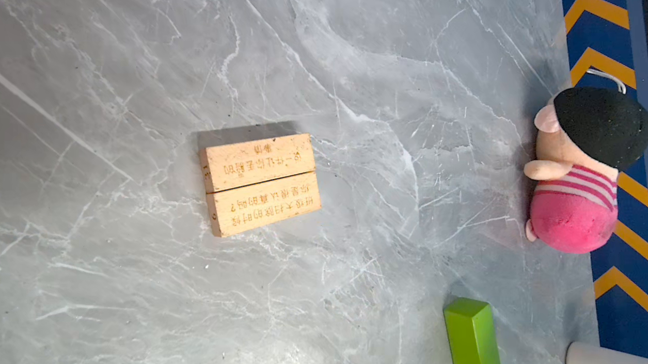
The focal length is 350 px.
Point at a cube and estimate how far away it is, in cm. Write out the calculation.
Pixel: (469, 315)
Endpoints: (450, 344), (495, 337)
Apparent span = √((495 - 450)² + (344 - 337)²) = 46 px
Actual span ≈ 4.0 cm
Depth = focal length · actual span / apparent span = 350 · 4.0 / 46 = 30.4 cm
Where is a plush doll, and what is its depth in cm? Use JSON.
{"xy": [596, 128], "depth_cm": 37.2}
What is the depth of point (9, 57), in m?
0.167
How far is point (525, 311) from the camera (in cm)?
41.0
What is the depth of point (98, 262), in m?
0.182
